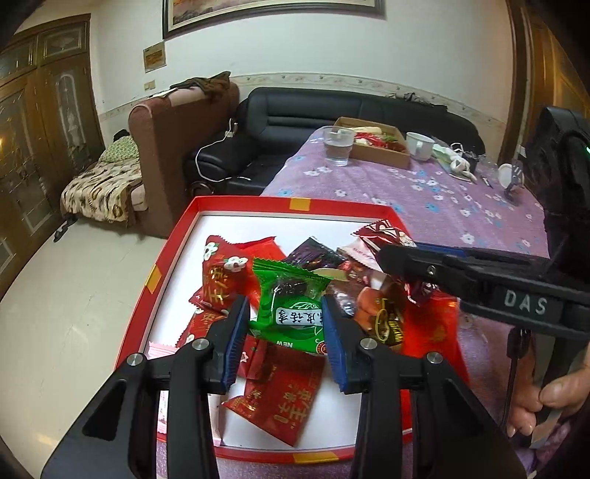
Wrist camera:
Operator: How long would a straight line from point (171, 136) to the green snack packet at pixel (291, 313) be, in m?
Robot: 1.266 metres
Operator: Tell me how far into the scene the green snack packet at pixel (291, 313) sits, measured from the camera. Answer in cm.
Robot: 10.6 centimetres
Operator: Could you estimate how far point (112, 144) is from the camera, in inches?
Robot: 70.4 inches
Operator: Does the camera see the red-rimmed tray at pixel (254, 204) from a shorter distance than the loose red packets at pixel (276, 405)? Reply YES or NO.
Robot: NO
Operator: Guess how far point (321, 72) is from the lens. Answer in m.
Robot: 1.361 metres
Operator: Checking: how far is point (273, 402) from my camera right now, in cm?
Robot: 11.3 centimetres
